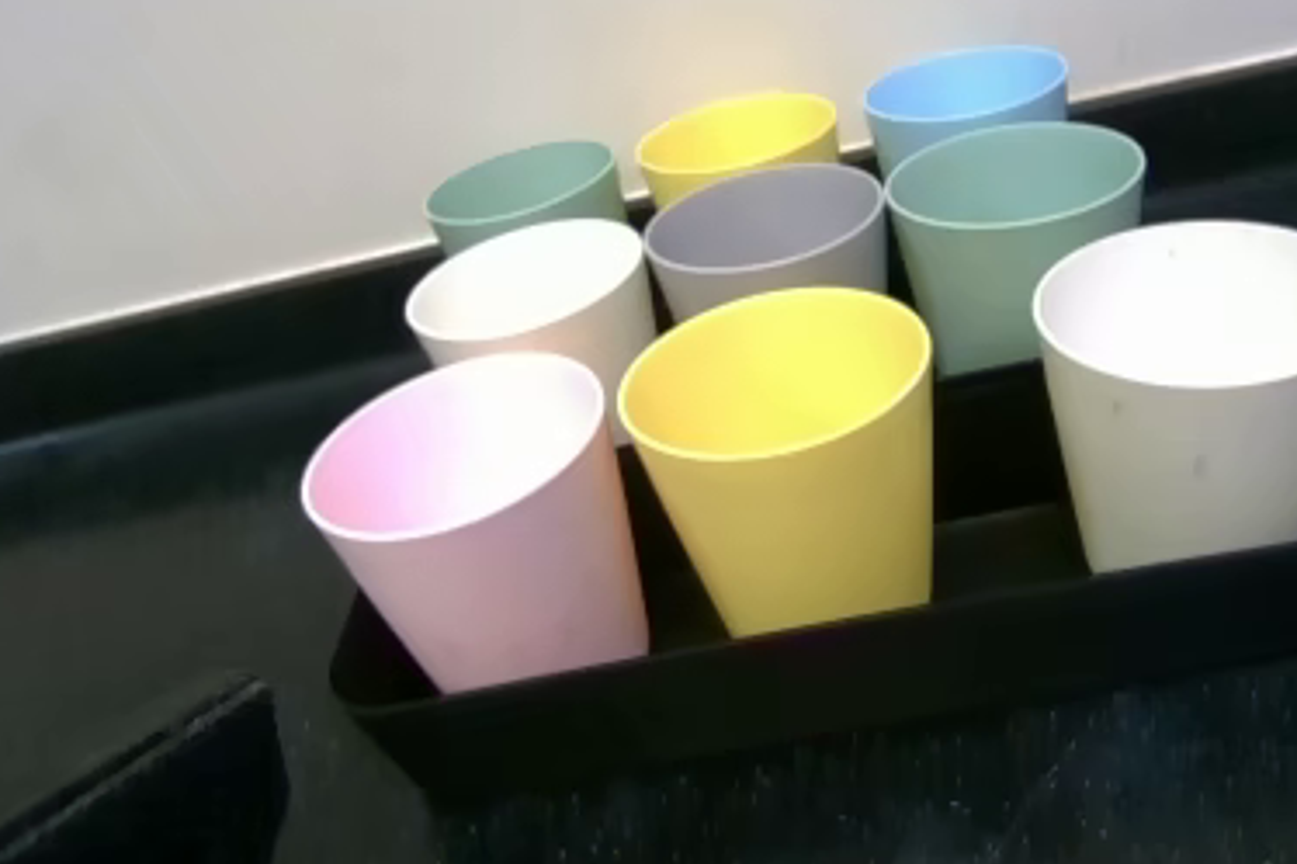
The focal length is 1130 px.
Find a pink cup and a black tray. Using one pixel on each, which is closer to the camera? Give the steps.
Pink cup: pixel (487, 518), depth ~ 24.6 cm
Black tray: pixel (886, 674), depth ~ 27.2 cm
Depths: 24.6 < 27.2
Closer: pink cup
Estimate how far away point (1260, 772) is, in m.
0.253
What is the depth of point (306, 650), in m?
0.364
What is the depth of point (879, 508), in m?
0.264
